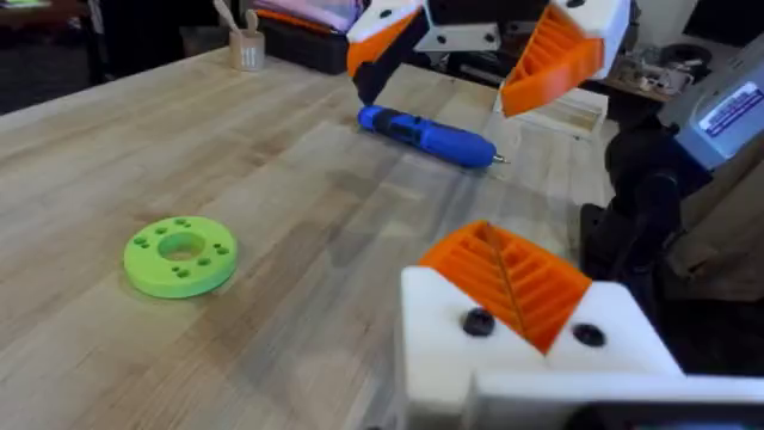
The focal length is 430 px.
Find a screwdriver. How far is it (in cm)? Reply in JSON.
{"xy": [426, 134], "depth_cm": 60.0}
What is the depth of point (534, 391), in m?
0.081
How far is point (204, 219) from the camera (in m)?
0.406
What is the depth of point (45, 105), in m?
0.572
